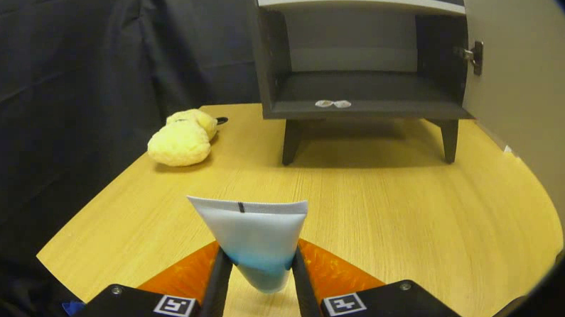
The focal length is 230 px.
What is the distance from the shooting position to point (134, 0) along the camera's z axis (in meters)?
0.62

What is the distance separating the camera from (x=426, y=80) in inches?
17.88

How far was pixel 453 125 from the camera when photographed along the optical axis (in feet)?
1.14

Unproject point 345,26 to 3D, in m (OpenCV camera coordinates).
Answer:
(0.165, -0.374, 0.480)

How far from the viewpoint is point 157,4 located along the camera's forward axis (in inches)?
25.81

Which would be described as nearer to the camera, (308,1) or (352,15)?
(308,1)

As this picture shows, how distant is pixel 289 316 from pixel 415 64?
2.212ft

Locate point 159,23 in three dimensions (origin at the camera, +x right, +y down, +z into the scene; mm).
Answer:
(-504, -641, 712)

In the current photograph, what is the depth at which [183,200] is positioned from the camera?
0.38 metres

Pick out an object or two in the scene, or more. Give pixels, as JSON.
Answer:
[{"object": "door hinge", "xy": [475, 56]}, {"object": "squeeze tube", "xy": [256, 239]}, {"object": "yellow plush toy", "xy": [183, 140]}, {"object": "wooden table", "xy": [406, 212]}, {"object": "beige wall", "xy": [521, 56]}]

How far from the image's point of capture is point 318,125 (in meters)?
0.56

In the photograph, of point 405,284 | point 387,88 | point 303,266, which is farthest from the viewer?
point 387,88

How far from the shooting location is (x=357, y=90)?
41.5 centimetres

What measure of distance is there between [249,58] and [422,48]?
597 mm

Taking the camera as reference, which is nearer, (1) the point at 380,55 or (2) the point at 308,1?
(2) the point at 308,1

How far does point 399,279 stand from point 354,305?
0.711 ft

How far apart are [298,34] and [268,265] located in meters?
0.58

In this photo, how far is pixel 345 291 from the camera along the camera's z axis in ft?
0.26
